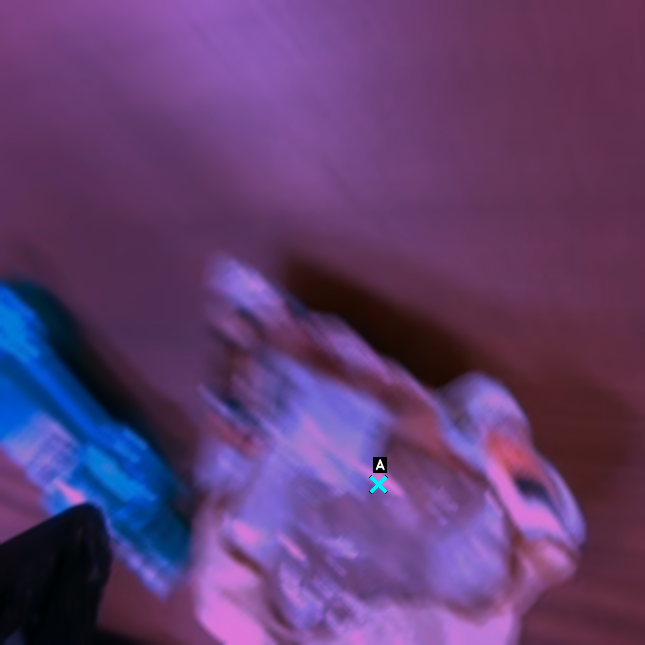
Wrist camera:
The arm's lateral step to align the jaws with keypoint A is 0.004 m left.
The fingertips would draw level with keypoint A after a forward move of 0.086 m.
